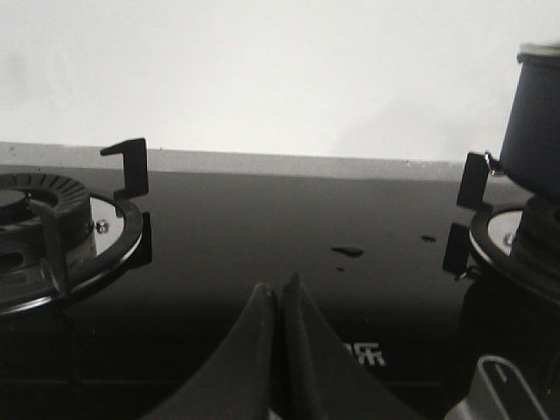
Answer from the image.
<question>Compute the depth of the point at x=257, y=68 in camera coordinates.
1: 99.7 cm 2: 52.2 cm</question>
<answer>2: 52.2 cm</answer>
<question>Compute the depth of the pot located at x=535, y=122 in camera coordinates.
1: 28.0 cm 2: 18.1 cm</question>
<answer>1: 28.0 cm</answer>
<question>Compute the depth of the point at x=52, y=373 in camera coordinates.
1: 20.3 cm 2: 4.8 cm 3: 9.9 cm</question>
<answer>1: 20.3 cm</answer>
